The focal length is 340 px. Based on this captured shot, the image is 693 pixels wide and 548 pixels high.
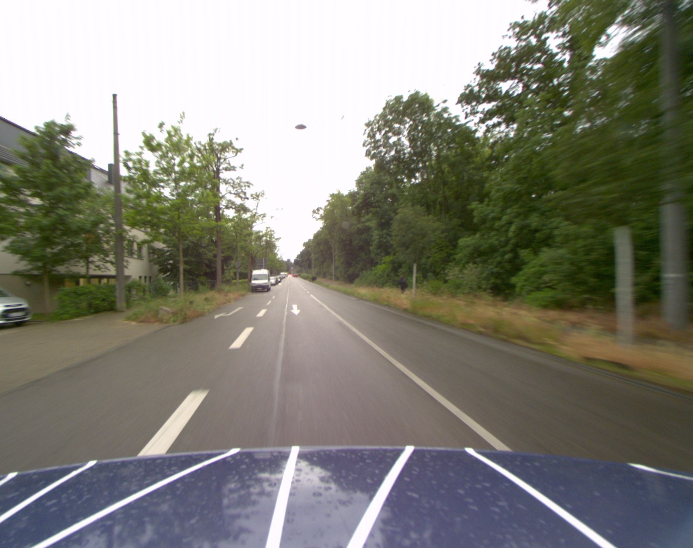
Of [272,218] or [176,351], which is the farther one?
[272,218]

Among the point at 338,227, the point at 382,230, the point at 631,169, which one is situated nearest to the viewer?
the point at 631,169

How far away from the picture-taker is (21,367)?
5.98 metres

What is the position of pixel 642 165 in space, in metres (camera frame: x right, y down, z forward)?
(4.22, -1.58, 5.67)

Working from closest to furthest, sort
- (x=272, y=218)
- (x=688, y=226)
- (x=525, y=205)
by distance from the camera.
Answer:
1. (x=688, y=226)
2. (x=525, y=205)
3. (x=272, y=218)

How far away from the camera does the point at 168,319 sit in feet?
39.0

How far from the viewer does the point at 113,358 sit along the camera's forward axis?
23.0 feet

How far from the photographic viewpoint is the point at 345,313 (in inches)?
594

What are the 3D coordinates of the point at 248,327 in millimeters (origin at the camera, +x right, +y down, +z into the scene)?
(-3383, 1808, 11064)

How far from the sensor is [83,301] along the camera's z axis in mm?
12932

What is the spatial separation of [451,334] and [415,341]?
203 cm

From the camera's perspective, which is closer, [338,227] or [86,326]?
[86,326]

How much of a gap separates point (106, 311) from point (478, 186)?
38.2 metres

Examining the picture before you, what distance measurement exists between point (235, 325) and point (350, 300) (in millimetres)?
13345

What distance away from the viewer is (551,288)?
1840 centimetres

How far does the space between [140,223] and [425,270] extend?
25988 mm

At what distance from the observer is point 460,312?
1178 centimetres

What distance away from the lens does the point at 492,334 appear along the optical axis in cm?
949

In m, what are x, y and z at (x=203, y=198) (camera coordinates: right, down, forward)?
(-7.78, -4.06, 17.27)

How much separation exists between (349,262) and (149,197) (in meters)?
47.0

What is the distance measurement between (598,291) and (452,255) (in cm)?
1730

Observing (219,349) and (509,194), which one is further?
(509,194)

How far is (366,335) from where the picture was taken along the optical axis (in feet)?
31.8
